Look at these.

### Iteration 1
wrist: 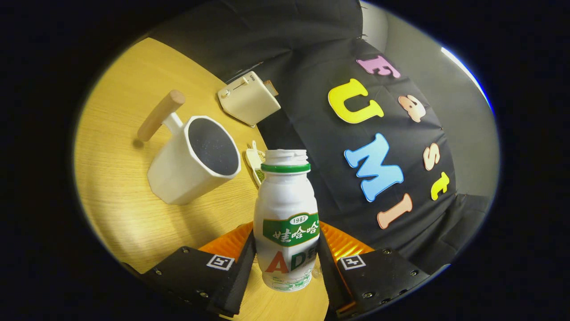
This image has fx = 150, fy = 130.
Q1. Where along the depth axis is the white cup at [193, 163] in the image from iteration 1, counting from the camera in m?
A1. Roughly 0.091 m.


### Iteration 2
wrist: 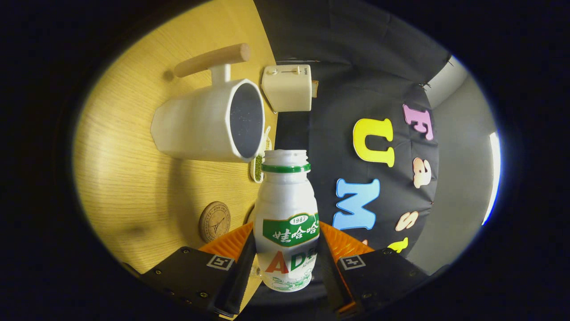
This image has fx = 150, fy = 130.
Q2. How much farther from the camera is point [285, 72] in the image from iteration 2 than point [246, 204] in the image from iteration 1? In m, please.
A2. 0.069 m.

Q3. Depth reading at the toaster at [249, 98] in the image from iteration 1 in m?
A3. Roughly 0.373 m.

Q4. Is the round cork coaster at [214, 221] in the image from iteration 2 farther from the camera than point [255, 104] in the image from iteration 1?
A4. Nope.

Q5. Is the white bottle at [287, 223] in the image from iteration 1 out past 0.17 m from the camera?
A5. Nope.

